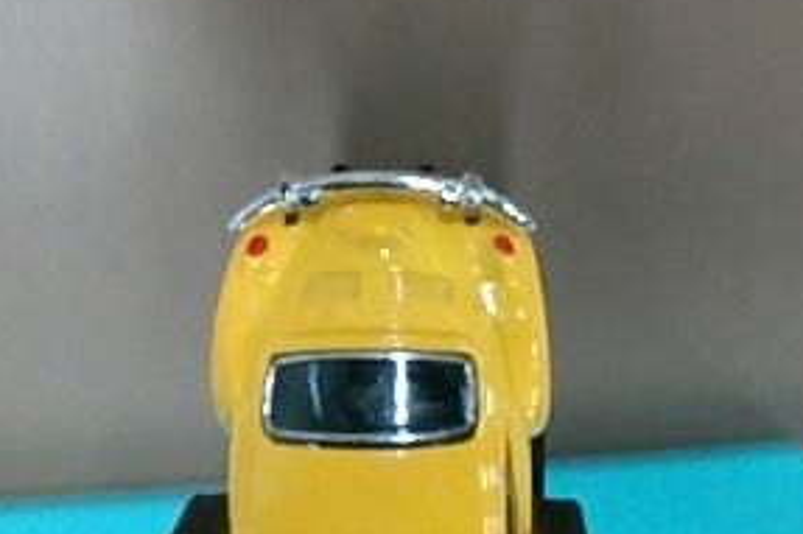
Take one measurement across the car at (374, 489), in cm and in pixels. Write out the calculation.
Physical size ≈ 3.8 cm
Edge pixels: (230, 489), (535, 489)
Apparent size = 535 - 230 = 305 px
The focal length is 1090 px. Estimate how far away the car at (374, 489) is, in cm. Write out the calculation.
Depth = focal length × physical size / apparent size = 1090 × 3.8 / 305 = 13.6 cm
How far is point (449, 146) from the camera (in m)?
0.33
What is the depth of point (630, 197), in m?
0.35
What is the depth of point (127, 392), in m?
0.33
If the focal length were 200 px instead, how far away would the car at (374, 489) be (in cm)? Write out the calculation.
Depth = focal length × physical size / apparent size = 200 × 3.8 / 305 = 2.5 cm
